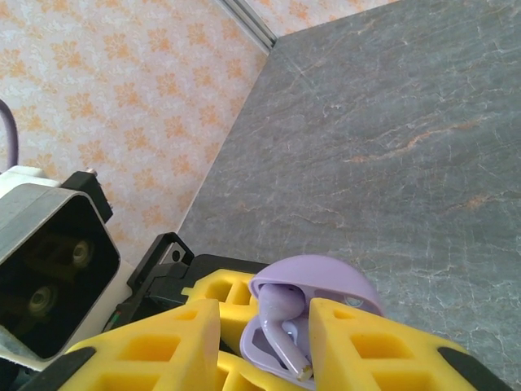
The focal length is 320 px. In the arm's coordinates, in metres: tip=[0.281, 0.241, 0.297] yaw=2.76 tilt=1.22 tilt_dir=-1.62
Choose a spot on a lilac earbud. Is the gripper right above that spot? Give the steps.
Lilac earbud: pixel (281, 301)
Going straight down, the gripper lands at: (303, 325)
Offset right in the picture ≈ -0.004 m
Offset up in the picture ≈ 0.007 m
Picture right, in the arm's axes = (cos(yaw), sin(yaw)) = (cos(2.76), sin(2.76)) = (-0.928, 0.372)
Picture up, in the arm's axes = (-sin(yaw), cos(yaw)) = (-0.372, -0.928)
Move = offset right · picture right + offset up · picture up = -0.004 · (-0.928, 0.372) + 0.007 · (-0.372, -0.928) = (0.001, -0.008) m
Target = tip + move = (0.281, 0.241) + (0.001, -0.008) = (0.282, 0.233) m
Distance to move = √(0.001² + (-0.008)²) = 0.008 m
Lined up (within 0.02 m)? 0.008 < 0.02, so yes
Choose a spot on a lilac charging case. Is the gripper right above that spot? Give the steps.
Lilac charging case: pixel (326, 277)
Going straight down, the gripper lands at: (303, 325)
Offset right in the picture ≈ 0.014 m
Offset up in the picture ≈ 0.011 m
Picture right, in the arm's axes = (cos(yaw), sin(yaw)) = (cos(2.76), sin(2.76)) = (-0.928, 0.372)
Picture up, in the arm's axes = (-sin(yaw), cos(yaw)) = (-0.372, -0.928)
Move = offset right · picture right + offset up · picture up = 0.014 · (-0.928, 0.372) + 0.011 · (-0.372, -0.928) = (-0.017, -0.005) m
Target = tip + move = (0.281, 0.241) + (-0.017, -0.005) = (0.264, 0.236) m
Distance to move = √((-0.017)² + (-0.005)²) = 0.018 m
Lined up (within 0.02 m)? 0.018 < 0.02, so yes
